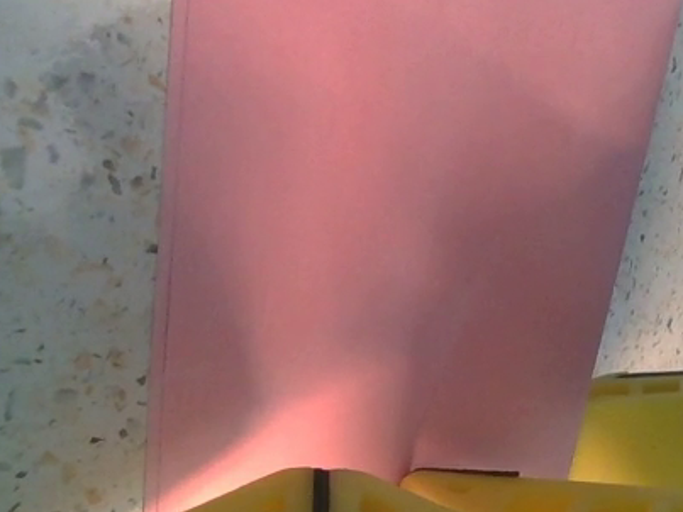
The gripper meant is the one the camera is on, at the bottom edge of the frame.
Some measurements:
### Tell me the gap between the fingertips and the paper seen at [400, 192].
1.9 inches

